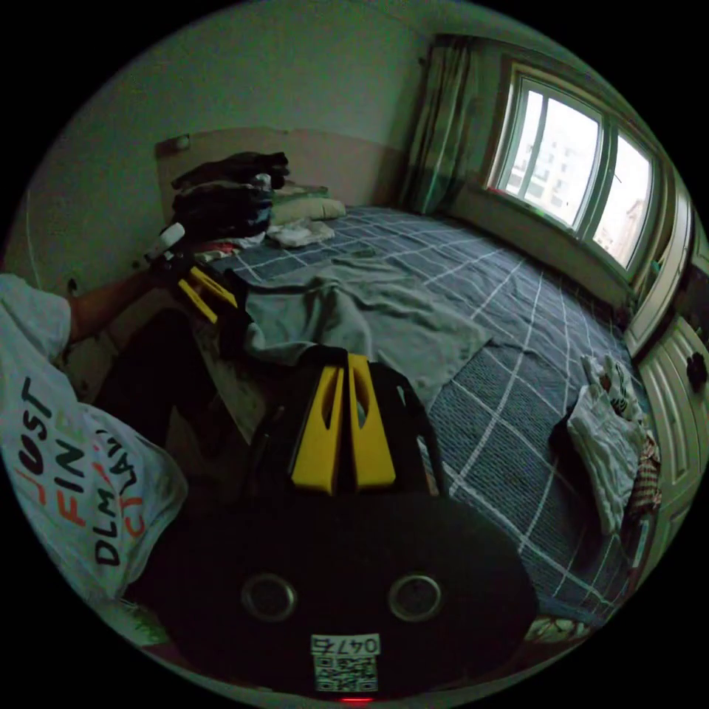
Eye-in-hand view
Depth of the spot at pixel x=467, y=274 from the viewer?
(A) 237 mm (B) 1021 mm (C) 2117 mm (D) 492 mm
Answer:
(B) 1021 mm
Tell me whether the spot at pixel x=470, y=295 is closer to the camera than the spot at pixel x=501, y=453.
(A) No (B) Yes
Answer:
(A) No
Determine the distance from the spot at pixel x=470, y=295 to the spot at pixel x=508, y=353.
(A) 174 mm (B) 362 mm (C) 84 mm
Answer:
(B) 362 mm
